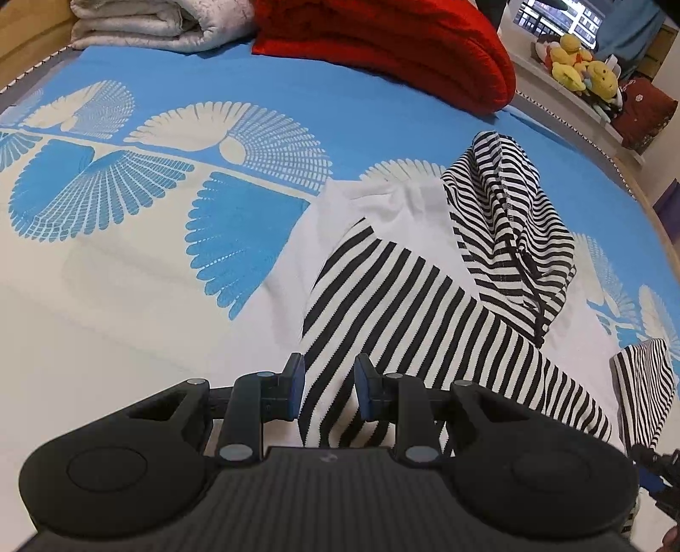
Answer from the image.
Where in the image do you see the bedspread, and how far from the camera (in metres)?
(x=128, y=297), 0.222 meters
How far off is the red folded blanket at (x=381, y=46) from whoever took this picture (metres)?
0.492 meters
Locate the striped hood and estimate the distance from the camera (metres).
(x=505, y=229), 0.341 meters
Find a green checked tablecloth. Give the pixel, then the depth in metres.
no green checked tablecloth visible
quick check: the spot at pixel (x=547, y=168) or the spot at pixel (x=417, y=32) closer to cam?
the spot at pixel (x=417, y=32)
